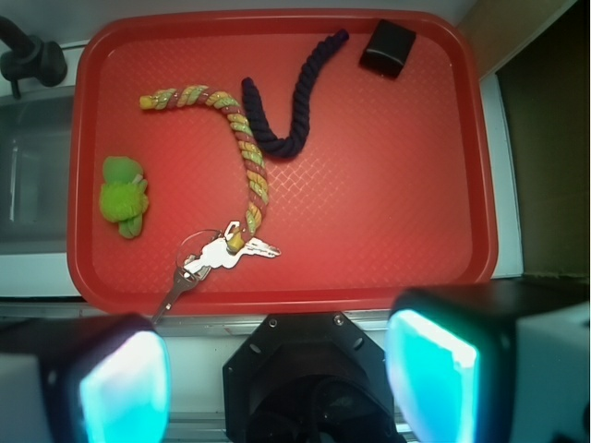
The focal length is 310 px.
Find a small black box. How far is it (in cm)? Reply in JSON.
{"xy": [386, 48], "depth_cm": 30.1}
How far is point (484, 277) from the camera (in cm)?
28.7
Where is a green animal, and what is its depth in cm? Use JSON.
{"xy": [126, 196], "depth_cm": 28.7}
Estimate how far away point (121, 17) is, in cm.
30.9
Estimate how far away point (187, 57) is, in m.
0.32
